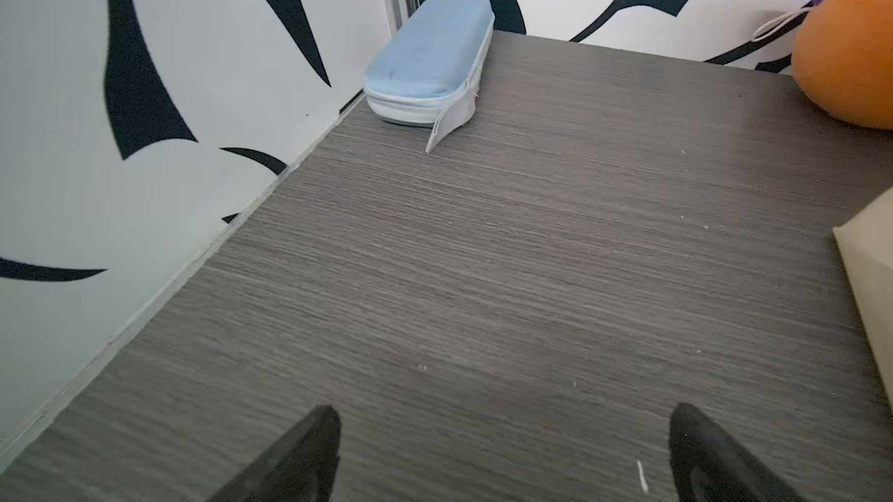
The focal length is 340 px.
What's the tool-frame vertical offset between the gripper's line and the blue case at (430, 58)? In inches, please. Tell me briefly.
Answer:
Shift 3.3 in up to line up.
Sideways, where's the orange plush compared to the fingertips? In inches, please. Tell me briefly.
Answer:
About 10.5 in to the right, I think.
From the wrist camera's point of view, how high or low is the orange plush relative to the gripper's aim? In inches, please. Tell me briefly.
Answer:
Estimate: 3.5 in up.
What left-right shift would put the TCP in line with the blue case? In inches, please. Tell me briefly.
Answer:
That's 2.0 in to the left.
